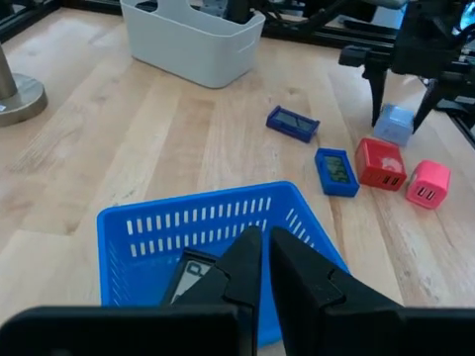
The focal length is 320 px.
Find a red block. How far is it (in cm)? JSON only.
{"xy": [380, 163], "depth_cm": 35.2}
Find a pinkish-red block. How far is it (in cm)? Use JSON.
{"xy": [427, 183], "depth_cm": 33.2}
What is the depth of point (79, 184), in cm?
31.4
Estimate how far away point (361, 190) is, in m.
0.36
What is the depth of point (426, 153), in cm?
43.1
